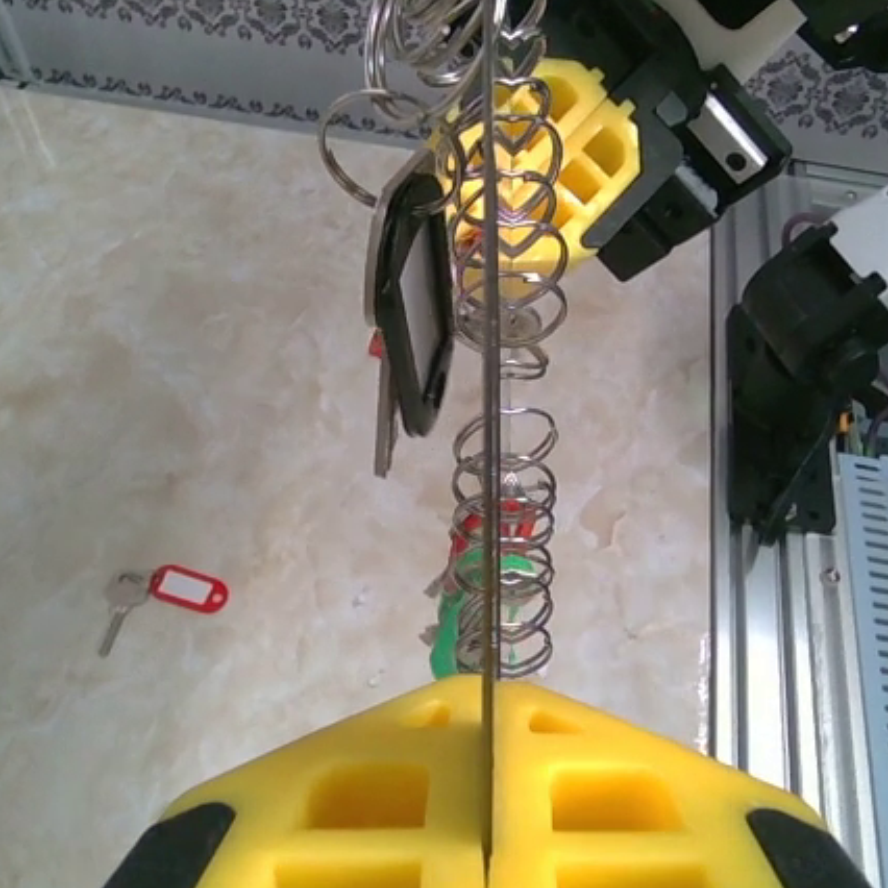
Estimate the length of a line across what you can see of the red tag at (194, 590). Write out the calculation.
Actual span: about 4.8 cm
Endpoints: (153, 577), (226, 601)
Apparent span = sqrt((226 - 153)^2 + (601 - 577)^2) = 77 px
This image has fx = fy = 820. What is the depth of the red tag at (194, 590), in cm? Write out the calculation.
Depth = focal length * actual span / apparent span = 820 * 4.8 / 77 = 51.1 cm
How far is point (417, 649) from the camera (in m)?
0.486
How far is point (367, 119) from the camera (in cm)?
79.7
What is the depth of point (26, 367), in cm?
58.9
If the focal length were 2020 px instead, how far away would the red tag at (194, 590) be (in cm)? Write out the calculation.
Depth = focal length * actual span / apparent span = 2020 * 4.8 / 77 = 125.9 cm
